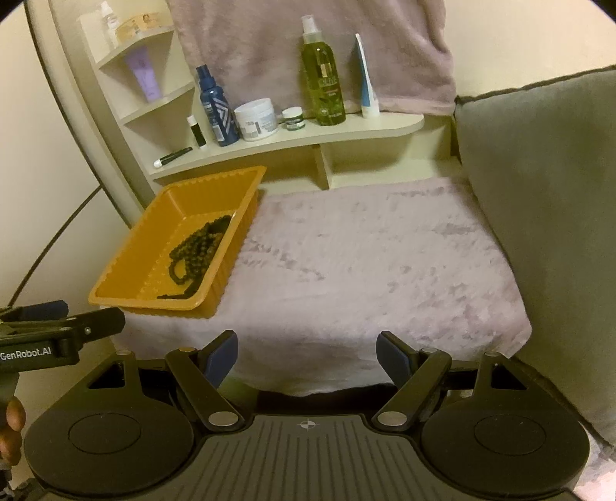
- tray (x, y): (147, 247)
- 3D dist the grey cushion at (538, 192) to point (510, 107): 4.8 in.
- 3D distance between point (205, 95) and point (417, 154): 15.2 in.
